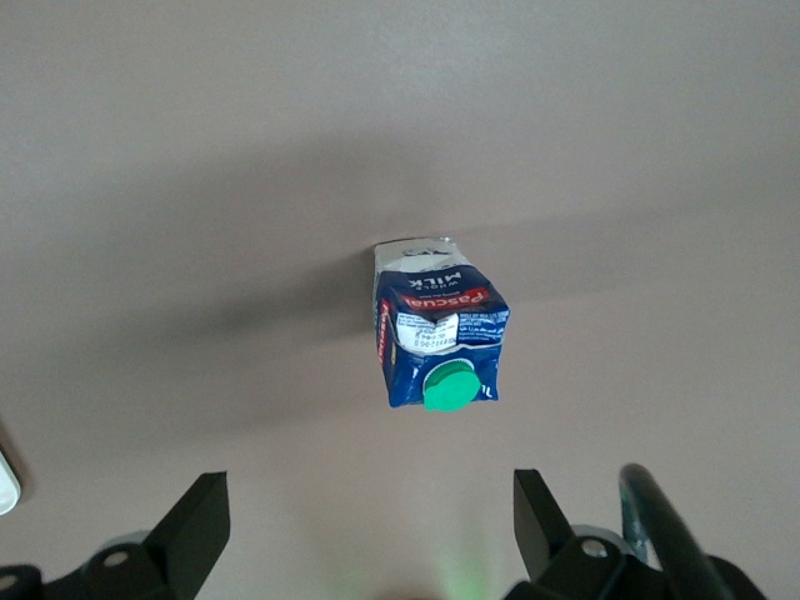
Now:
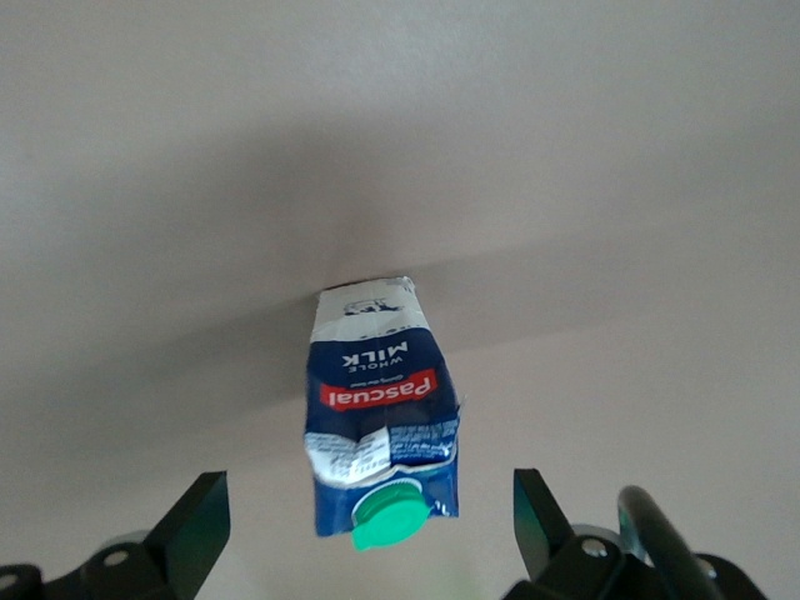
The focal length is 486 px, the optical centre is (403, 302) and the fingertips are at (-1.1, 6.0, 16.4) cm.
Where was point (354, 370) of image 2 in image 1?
[420, 289]
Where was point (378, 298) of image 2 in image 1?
[429, 247]
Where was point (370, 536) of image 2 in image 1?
[436, 399]
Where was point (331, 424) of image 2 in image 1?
[413, 312]
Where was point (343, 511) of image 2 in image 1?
[417, 381]
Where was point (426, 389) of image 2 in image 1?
[480, 298]
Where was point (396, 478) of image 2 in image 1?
[459, 355]
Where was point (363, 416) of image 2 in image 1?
[434, 312]
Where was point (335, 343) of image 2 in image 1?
[401, 272]
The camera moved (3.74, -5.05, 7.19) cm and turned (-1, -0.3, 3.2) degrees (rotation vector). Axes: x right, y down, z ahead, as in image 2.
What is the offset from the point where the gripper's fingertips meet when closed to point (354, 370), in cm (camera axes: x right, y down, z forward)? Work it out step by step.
Same point in image 1: (420, 289)
Lens distortion: small
Corrected for the turn = (420, 289) rotated by (1, 0.3, -3.2) degrees = (422, 280)
Shift in y = 280 - 370 = -90 px
Pixels from centre = 280 - 302 = -22 px
Depth = (focal length * move down - pixels from centre * move ahead) / shift = (486 * (-5.05) - (-22) * 7.19) / (-90) = (-2454.3 - (-158.18)) / (-90) = -2296.12 / (-90) = 25.5 cm
Right of the camera = (x - centre x) * depth / focal length = (354 - 403) * 25.5 / 486 = -2.6 cm
Down from the camera = (y - centre y) * depth / focal length = (370 - 302) * 25.5 / 486 = 3.6 cm
From the fingertips = (right, down, depth) - fingertips = (-2.6, 3.6, 25.5) - (-1.1, 6.0, 16.4) = (-1.5, -2.4, 9.1) cm
Between the fingers? no
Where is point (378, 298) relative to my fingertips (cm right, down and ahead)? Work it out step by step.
Same point in image 1: (429, 247)
Lens distortion: small
Corrected for the turn = (429, 247) rotated by (1, 0.3, -3.2) degrees = (428, 237)
Shift in y = 237 - 298 = -61 px
Pixels from centre = 237 - 302 = -65 px
Depth = (focal length * move down - pixels from centre * move ahead) / shift = (486 * (-5.05) - (-65) * 7.19) / (-61) = (-2454.3 - (-467.35)) / (-61) = -1986.95 / (-61) = 32.6 cm
Right of the camera = (x - centre x) * depth / focal length = (378 - 403) * 32.6 / 486 = -1.7 cm
Down from the camera = (y - centre y) * depth / focal length = (298 - 302) * 32.6 / 486 = -0.3 cm
From the fingertips = (right, down, depth) - fingertips = (-1.7, -0.3, 32.6) - (-1.1, 6.0, 16.4) = (-0.6, -6.3, 16.2) cm
Between the fingers? no
